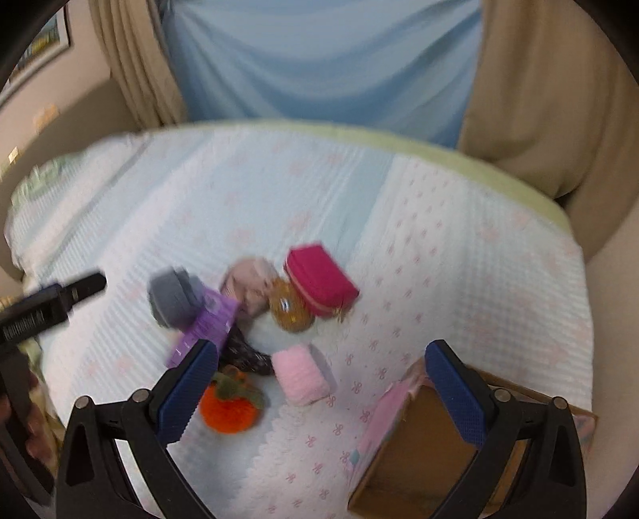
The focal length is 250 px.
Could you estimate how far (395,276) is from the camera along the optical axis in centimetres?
35.8

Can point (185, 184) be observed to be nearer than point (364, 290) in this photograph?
No

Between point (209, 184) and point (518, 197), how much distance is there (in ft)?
2.48

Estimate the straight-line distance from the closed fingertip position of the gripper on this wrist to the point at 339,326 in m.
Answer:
0.20

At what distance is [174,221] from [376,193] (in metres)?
0.43

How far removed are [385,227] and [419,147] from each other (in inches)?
12.03

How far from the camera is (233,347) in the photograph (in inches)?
11.90

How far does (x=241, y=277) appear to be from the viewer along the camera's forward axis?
34.3 cm

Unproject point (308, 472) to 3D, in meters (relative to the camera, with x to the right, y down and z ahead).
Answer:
(-0.014, 0.252, 0.227)

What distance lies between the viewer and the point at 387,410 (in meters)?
0.22

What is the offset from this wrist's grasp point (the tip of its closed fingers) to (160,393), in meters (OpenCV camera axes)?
(-0.058, 0.008, -0.064)

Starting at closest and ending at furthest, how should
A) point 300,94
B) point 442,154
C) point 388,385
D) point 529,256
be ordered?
point 388,385 < point 529,256 < point 442,154 < point 300,94

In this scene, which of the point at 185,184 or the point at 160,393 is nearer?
the point at 160,393

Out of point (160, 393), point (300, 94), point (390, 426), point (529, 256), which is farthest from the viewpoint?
point (300, 94)

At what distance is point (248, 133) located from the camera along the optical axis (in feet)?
2.06

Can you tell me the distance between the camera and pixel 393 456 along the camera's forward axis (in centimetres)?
22.4

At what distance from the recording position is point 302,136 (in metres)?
0.58

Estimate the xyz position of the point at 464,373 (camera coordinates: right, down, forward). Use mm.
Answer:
(56, 39, 76)

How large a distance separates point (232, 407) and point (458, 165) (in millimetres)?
654

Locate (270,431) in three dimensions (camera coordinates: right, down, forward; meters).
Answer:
(-0.063, 0.207, 0.259)

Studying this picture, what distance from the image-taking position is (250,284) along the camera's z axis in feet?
1.09

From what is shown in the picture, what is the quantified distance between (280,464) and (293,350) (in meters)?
0.16

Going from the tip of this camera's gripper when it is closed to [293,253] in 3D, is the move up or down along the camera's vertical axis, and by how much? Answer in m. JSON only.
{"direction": "up", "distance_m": 0.060}

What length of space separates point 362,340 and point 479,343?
7.00 inches

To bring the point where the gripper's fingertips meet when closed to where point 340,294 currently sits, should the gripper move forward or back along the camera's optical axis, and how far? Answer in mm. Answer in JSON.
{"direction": "forward", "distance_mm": 185}

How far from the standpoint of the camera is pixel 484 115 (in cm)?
39.8

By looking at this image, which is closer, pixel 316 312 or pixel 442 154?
pixel 316 312
